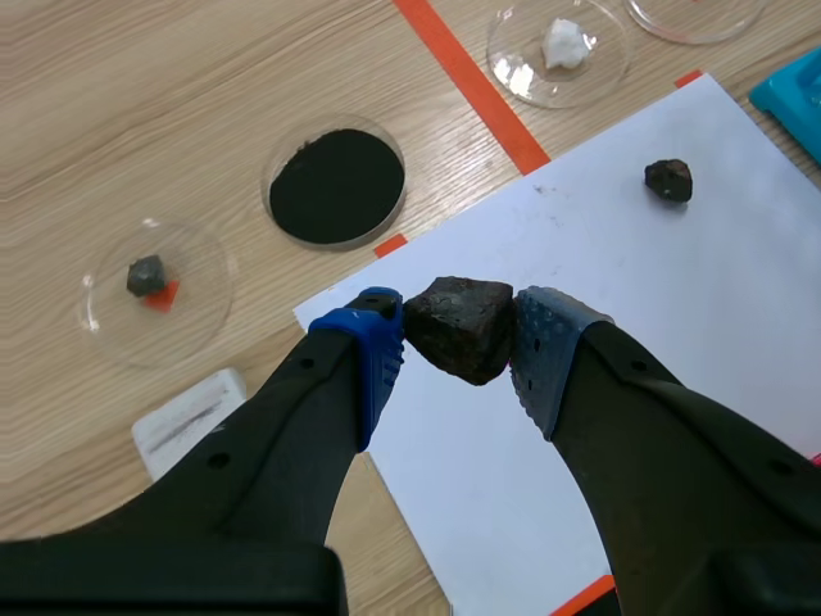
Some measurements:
How far is the dark brown mineral chunk from where the picture was taken?
A: 13.3 cm B: 7.6 cm C: 23.3 cm
A
Is the breadth of the dark brown mineral chunk smaller than 1.9 cm?
A: Yes B: No
B
From where this photo was taken, how far away is the white paper sheet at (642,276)?
A: 13.5 cm B: 19.6 cm C: 28.4 cm
C
